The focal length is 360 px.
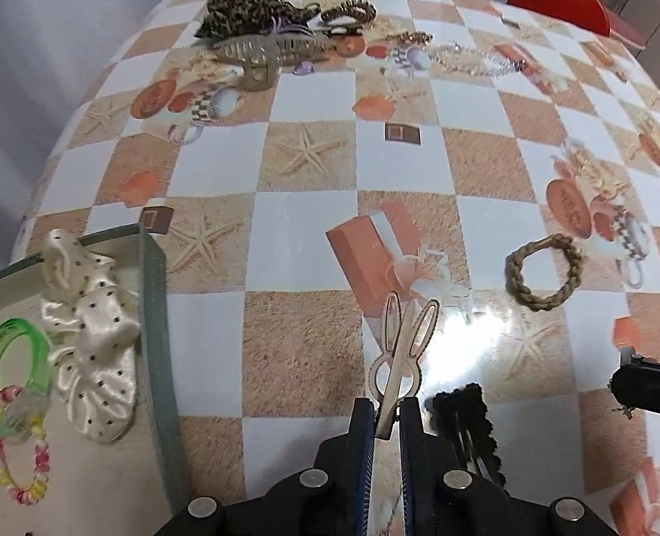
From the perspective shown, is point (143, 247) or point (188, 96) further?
point (188, 96)

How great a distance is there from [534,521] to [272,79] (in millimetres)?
319

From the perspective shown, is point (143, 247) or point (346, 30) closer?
point (143, 247)

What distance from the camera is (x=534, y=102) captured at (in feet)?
0.900

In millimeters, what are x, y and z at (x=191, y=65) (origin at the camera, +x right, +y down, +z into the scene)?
(-136, -192, 283)

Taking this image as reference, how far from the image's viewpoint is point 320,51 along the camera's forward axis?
28.2 centimetres

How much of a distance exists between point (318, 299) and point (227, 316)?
0.050 m

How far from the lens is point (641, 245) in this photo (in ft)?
0.695

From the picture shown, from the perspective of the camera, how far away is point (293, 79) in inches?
10.67

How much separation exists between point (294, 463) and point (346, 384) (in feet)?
0.157

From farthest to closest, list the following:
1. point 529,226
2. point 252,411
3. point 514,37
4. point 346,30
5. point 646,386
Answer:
point 514,37 > point 346,30 > point 529,226 > point 252,411 > point 646,386

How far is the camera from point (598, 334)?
7.16 inches

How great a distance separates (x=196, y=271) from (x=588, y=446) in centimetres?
25.4

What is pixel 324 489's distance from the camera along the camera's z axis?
0.234ft

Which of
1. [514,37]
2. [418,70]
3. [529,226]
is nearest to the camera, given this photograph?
[529,226]

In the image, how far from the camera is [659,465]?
0.140m

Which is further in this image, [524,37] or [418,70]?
[524,37]

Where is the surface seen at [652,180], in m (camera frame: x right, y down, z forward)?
(0.314, -0.104, 0.246)

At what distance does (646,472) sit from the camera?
140 mm

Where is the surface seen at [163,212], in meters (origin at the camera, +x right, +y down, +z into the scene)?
(-0.109, -0.038, 0.215)

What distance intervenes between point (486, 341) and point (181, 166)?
0.226 metres

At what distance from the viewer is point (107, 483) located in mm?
142

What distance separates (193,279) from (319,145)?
0.120m
